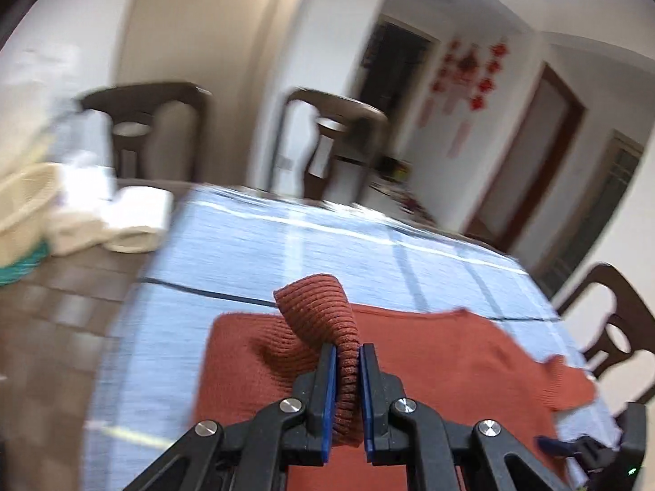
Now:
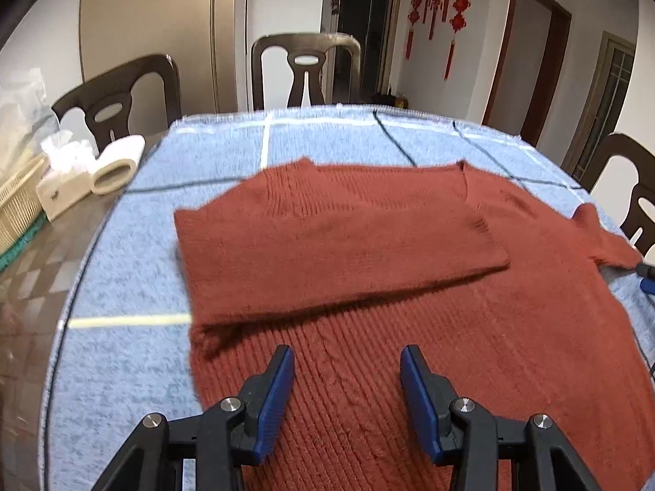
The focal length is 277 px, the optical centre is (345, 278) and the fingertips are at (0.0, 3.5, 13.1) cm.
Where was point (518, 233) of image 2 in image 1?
[495, 389]
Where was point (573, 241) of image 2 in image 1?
[538, 392]
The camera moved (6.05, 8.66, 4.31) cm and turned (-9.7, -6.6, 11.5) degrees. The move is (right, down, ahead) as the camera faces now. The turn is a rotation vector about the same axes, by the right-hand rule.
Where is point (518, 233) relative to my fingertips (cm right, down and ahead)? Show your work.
In image 1: (495, 389)
Lens distortion: too large to triangulate
Estimated depth: about 22.1 cm
Right of the camera: about 16.3 cm
Down from the camera: about -4.3 cm
From the fingertips = (right, down, depth) - fingertips = (16.3, -4.3, 22.1) - (0.0, 3.5, 13.1) = (16.3, -7.8, 9.0) cm
If I closed now, would that point be between the fingertips? no
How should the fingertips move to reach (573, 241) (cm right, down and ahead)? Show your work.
In image 1: (538, 392)
Lens distortion: too large to triangulate
Estimated depth: about 21.8 cm
Right of the camera: about 24.4 cm
Down from the camera: about -3.9 cm
From the fingertips = (right, down, depth) - fingertips = (24.4, -3.9, 21.8) - (0.0, 3.5, 13.1) = (24.4, -7.4, 8.7) cm
If I closed now, would that point be between the fingertips? no
